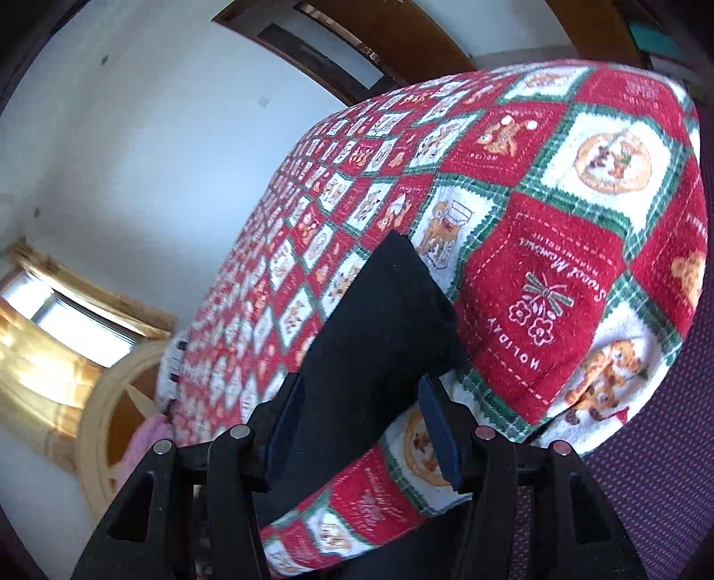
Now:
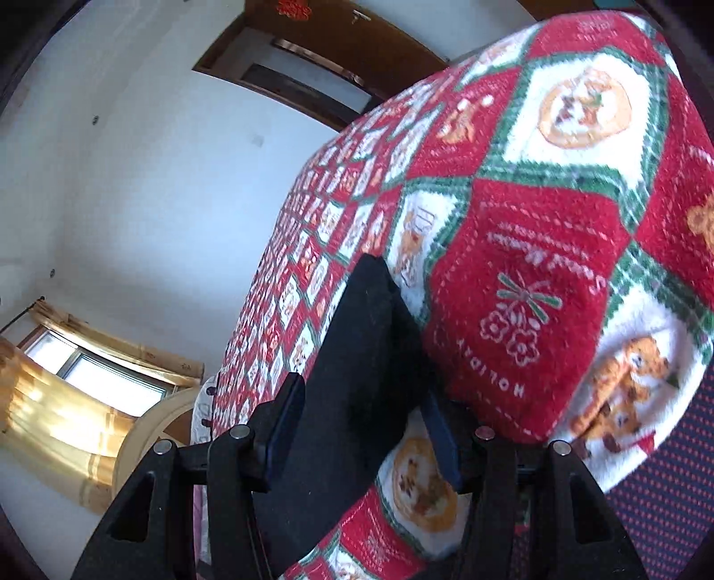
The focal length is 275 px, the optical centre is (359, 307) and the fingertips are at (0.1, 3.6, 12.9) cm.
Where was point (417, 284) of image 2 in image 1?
[448, 267]
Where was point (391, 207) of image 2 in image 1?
[416, 192]
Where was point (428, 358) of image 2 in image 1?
[456, 331]
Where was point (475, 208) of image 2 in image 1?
[511, 215]
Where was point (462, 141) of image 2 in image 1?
[504, 154]
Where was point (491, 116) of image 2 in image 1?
[535, 141]
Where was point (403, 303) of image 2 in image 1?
[433, 282]
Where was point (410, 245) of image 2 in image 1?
[440, 231]
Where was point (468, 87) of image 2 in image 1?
[512, 105]
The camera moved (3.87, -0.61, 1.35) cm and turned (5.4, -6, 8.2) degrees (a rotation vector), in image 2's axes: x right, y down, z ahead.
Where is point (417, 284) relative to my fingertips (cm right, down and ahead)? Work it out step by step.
Same point in image 1: (448, 267)
Lens distortion: small
Without the rotation = (448, 267) rotated by (-5.4, 6, -8.2) degrees = (475, 277)
Shift in x = 475 − 417 = 58 px
Pixels from centre = 475 − 359 = 116 px
Depth = (focal length × move right − pixels from centre × move ahead) ÷ shift = (275 × 3.87 − 116 × 1.35) ÷ 58 = (1064.25 − 156.6) ÷ 58 = 907.65 ÷ 58 = 15.6 cm
Right of the camera = (x − centre x) × depth ÷ focal length = (417 − 359) × 15.6 ÷ 275 = 3.3 cm
Down from the camera = (y − centre y) × depth ÷ focal length = (284 − 307) × 15.6 ÷ 275 = -1.3 cm
Offset = (right, down, depth) − fingertips = (3.3, -1.3, 15.6) − (0.1, 3.6, 12.9) = (3.2, -4.9, 2.7) cm
Would the fingertips close on that exact spot? no
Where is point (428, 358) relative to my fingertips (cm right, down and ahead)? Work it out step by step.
Same point in image 1: (456, 331)
Lens distortion: small
Without the rotation = (456, 331) rotated by (-5.4, 6, -8.2) degrees = (495, 342)
Shift in x = 495 − 428 = 67 px
Pixels from centre = 495 − 359 = 136 px
Depth = (focal length × move right − pixels from centre × move ahead) ÷ shift = (275 × 3.87 − 136 × 1.35) ÷ 67 = (1064.25 − 183.6) ÷ 67 = 880.65 ÷ 67 = 13.1 cm
Right of the camera = (x − centre x) × depth ÷ focal length = (428 − 359) × 13.1 ÷ 275 = 3.3 cm
Down from the camera = (y − centre y) × depth ÷ focal length = (358 − 307) × 13.1 ÷ 275 = 2.4 cm
Offset = (right, down, depth) − fingertips = (3.3, 2.4, 13.1) − (0.1, 3.6, 12.9) = (3.2, -1.2, 0.2) cm
Would the fingertips close on that exact spot? maybe
